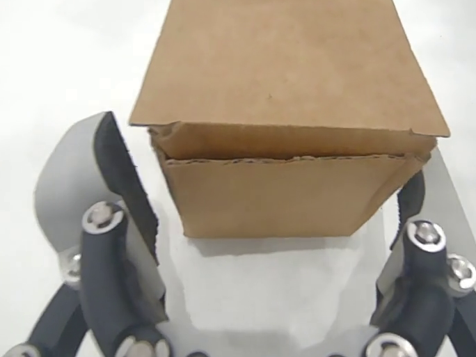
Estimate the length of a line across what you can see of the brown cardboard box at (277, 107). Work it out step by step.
Real size ≈ 7.8 cm
Endpoints: (138, 99), (443, 117)
Apparent size = √((443 − 138)² + (117 − 99)²) = 306 px
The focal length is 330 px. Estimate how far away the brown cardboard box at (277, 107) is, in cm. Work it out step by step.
Depth = focal length × real size ÷ apparent size = 330 × 7.8 ÷ 306 = 8.4 cm
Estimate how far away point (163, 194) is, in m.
0.167
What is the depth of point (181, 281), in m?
0.145
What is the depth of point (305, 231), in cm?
14.7
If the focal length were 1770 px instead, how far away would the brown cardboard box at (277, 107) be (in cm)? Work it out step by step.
Depth = focal length × real size ÷ apparent size = 1770 × 7.8 ÷ 306 = 45.1 cm
